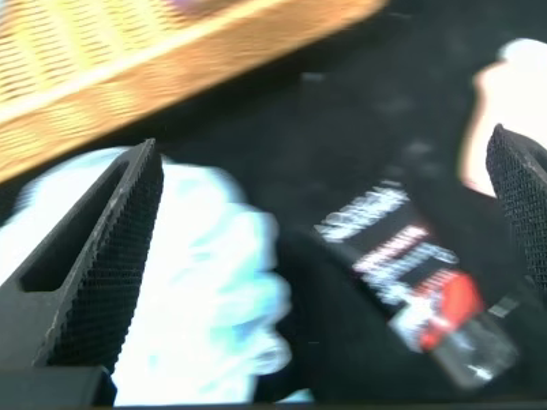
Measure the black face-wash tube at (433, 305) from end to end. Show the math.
Actual size ≈ 12.3 cm
Edge pixels: (351, 202), (491, 379)
Size in pixels = √((491 - 351)² + (379 - 202)²) = 226 px
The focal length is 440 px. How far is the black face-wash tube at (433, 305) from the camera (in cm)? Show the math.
Distance from the camera = focal length · actual size / size in pixels = 440 · 12.3 / 226 = 23.9 cm
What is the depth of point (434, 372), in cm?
26.0
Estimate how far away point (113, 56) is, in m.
0.304
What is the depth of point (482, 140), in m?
0.304
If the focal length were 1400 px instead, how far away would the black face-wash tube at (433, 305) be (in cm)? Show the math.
Distance from the camera = focal length · actual size / size in pixels = 1400 · 12.3 / 226 = 76.2 cm
